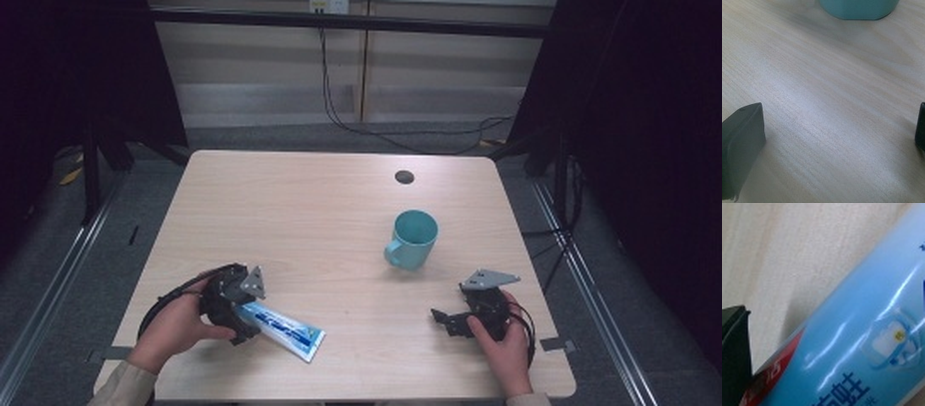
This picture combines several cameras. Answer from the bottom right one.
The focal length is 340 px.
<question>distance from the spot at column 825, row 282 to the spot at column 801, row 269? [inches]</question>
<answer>They're about 0.4 inches apart.</answer>
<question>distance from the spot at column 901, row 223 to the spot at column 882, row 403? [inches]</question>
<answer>They're about 2.0 inches apart.</answer>
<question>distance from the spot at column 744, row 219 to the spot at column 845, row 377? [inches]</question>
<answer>They're about 3.2 inches apart.</answer>
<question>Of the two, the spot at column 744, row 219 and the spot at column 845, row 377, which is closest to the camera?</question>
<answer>The spot at column 845, row 377, it seems.</answer>
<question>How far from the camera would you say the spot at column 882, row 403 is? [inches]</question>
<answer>Estimated at 3.5 inches.</answer>
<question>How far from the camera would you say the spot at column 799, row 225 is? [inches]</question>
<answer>Depth: 5.2 inches.</answer>
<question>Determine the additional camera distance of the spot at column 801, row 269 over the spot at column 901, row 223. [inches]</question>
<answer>About 1.4 inches.</answer>
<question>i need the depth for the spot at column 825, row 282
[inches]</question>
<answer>Depth: 5.2 inches.</answer>
